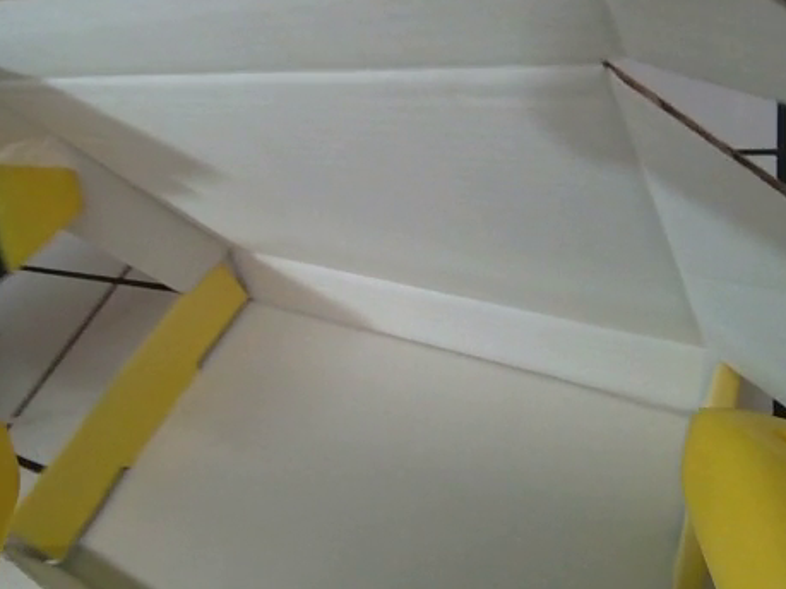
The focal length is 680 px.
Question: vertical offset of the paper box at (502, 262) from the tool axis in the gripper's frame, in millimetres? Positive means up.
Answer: -21

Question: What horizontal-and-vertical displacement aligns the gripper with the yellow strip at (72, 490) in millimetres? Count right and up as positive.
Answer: -97, -133

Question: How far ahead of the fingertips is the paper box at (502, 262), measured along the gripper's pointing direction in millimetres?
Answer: 83

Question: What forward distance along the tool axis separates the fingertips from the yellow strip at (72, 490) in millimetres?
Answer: 106

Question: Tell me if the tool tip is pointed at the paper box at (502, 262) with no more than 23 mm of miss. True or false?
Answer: False.

